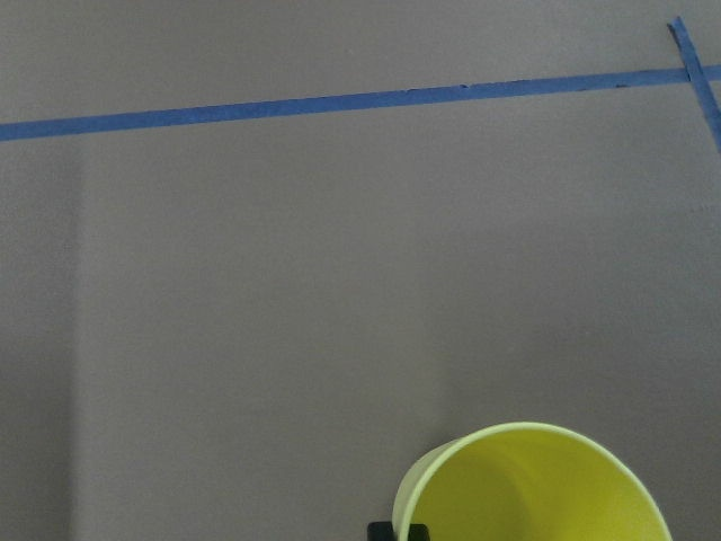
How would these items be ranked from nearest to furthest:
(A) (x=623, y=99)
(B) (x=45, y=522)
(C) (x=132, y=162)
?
(B) (x=45, y=522)
(C) (x=132, y=162)
(A) (x=623, y=99)

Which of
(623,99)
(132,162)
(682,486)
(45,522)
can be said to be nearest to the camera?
(45,522)

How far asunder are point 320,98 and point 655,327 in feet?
0.669

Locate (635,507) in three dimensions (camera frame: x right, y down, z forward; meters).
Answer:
(0.093, 0.079, 0.176)

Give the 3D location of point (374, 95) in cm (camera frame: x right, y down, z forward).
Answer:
(0.7, -9.6, 28.2)

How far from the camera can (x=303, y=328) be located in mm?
240

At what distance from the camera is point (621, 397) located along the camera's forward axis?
0.788ft

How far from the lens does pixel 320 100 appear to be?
279 mm

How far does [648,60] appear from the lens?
30.2cm

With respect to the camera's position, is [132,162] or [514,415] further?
[132,162]

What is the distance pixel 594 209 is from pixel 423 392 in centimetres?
13.1

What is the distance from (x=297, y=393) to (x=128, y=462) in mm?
75

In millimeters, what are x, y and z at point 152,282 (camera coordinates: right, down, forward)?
(-96, 4, 243)

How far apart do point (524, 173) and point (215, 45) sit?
0.180 meters

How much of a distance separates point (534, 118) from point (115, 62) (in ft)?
0.744

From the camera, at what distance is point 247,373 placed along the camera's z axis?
232 millimetres

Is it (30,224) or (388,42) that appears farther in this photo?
(388,42)

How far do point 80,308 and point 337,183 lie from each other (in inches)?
5.24

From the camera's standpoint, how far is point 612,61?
30.0 cm

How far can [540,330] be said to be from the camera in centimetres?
24.7

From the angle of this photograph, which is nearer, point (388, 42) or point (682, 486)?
point (682, 486)

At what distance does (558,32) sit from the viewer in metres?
0.304

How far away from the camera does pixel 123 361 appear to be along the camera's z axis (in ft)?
0.757
